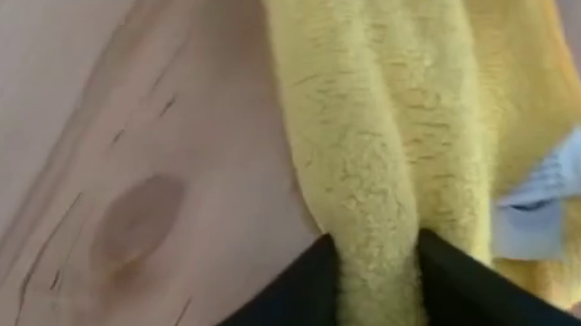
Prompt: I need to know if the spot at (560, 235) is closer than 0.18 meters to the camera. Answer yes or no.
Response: yes

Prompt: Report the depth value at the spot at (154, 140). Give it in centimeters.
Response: Somewhere near 11.1 centimeters.

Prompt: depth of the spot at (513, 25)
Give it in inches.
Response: It's about 4.7 inches away.

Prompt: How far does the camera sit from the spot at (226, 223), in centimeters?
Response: Depth: 10.5 centimeters.

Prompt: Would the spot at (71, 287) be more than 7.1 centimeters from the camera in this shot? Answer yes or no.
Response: yes

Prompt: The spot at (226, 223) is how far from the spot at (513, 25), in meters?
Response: Roughly 0.099 meters in a straight line.

